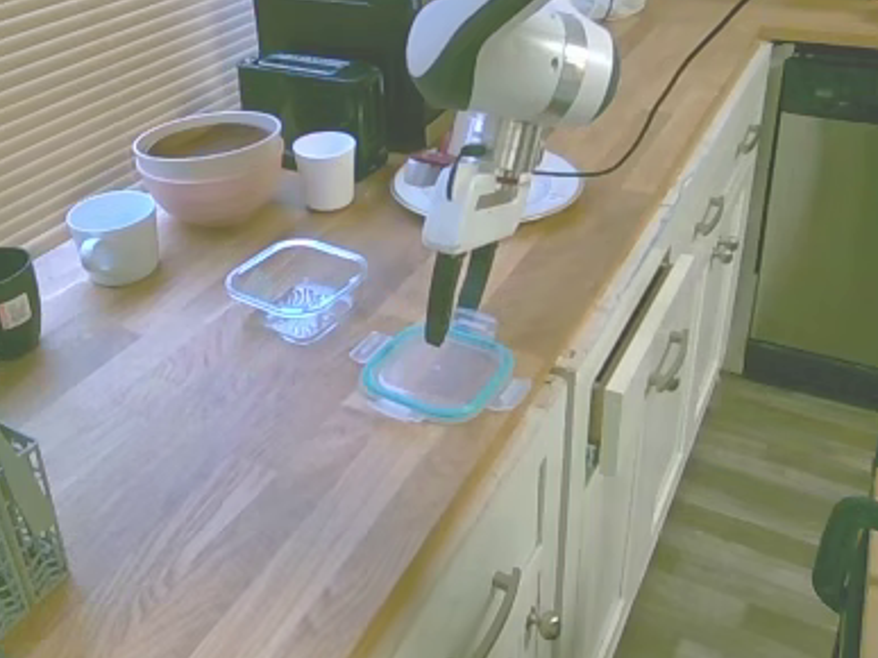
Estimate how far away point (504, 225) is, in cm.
91.0
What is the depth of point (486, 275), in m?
0.924
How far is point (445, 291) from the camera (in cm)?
84.1
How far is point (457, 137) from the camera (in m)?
0.848
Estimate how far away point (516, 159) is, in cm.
83.2
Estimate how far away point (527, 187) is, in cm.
93.9
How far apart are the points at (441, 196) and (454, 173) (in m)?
0.024
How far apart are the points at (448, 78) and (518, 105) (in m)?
0.070
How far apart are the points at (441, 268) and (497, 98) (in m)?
0.185
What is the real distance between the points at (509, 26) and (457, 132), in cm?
19.9
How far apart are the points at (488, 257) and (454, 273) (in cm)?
10.0
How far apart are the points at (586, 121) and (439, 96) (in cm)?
13.4
